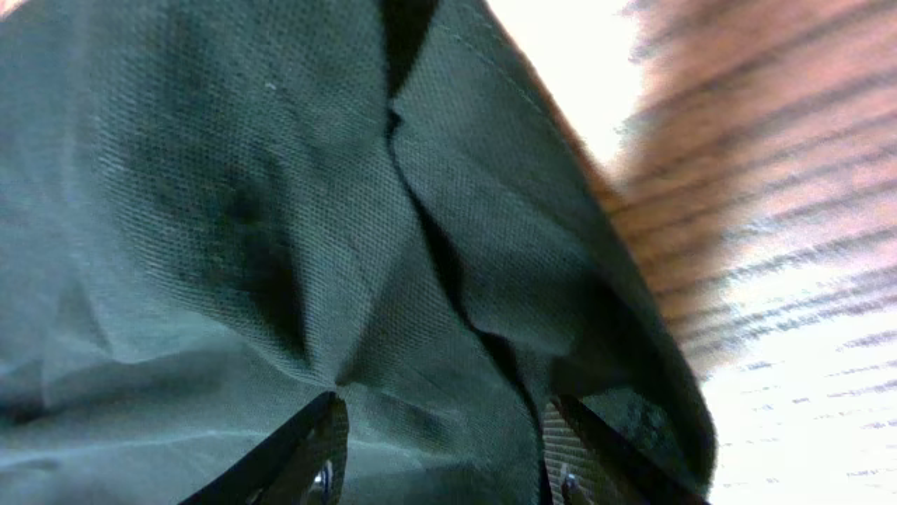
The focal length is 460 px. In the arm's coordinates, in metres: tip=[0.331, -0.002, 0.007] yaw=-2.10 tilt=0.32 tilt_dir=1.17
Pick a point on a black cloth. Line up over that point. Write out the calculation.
Black cloth: at (303, 222)
Spot straight below the gripper: (460, 379)
Offset right in the image ≈ -0.036 m
Offset up in the image ≈ 0.034 m
Image right, in the arm's axes = (cos(yaw), sin(yaw)) = (cos(-2.10), sin(-2.10)) = (-0.505, -0.863)
Image up, in the arm's axes = (-sin(yaw), cos(yaw)) = (0.863, -0.505)
Move = offset right · image right + offset up · image up = -0.036 · (-0.505, -0.863) + 0.034 · (0.863, -0.505) = (0.048, 0.014) m
Target = tip + move = (0.331, -0.002) + (0.048, 0.014) = (0.379, 0.012) m
Distance to move = √(0.048² + 0.014²) = 0.050 m
Lined up before the move (within 0.02 m)? 0.050 ≥ 0.02, so no
